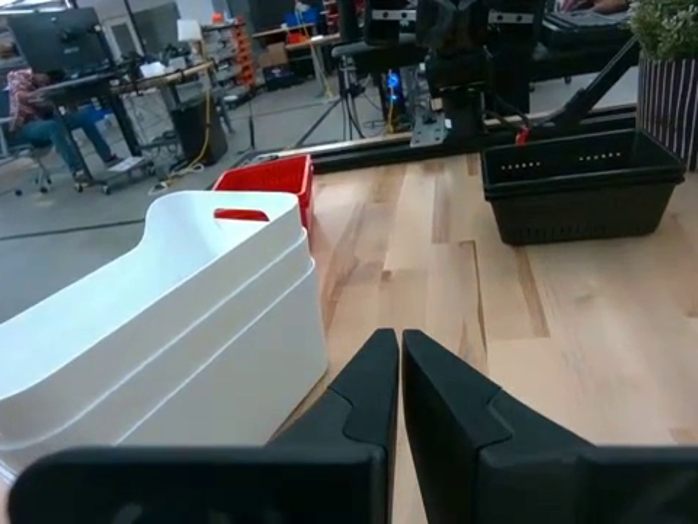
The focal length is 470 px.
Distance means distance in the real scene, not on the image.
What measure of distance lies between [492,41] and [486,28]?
57 millimetres

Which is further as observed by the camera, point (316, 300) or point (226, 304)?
point (316, 300)

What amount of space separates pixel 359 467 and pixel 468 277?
441mm

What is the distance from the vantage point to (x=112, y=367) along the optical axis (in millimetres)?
210

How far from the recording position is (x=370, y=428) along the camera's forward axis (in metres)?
0.062

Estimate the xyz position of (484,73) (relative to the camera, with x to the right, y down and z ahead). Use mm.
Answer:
(197, -273, 679)

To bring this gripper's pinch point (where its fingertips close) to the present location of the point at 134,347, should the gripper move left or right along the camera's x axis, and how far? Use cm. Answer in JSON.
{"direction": "left", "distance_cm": 11.1}

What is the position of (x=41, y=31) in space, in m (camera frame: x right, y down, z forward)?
(-2.181, -1.634, 3.351)

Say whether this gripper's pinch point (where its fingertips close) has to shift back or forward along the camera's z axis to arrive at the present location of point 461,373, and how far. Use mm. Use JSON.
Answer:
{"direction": "back", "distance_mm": 30}

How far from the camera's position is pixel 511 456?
5.2cm

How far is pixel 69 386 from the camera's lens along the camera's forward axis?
0.639ft

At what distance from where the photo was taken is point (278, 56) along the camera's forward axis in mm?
4217

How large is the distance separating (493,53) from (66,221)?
3299mm

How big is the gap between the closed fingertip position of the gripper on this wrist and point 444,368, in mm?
28

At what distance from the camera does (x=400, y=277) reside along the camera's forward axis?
1.590 ft

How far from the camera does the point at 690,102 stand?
532 mm

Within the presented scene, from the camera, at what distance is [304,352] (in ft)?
1.115

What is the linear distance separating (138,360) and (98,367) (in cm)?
2.1

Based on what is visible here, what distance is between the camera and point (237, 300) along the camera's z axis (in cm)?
27.0

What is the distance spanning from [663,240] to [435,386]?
468mm

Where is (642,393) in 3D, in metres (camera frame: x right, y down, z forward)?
(0.196, 0.088, 0.309)

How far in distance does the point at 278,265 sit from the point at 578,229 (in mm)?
322

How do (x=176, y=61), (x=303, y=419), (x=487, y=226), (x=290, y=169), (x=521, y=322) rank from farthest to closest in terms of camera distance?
(x=176, y=61) → (x=290, y=169) → (x=487, y=226) → (x=521, y=322) → (x=303, y=419)

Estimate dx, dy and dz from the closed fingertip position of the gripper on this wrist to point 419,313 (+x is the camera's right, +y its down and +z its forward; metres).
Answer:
(0.053, 0.027, 0.320)

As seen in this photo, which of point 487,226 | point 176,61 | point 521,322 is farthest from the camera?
point 176,61

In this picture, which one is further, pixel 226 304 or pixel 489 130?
pixel 489 130

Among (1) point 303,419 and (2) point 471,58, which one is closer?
(1) point 303,419
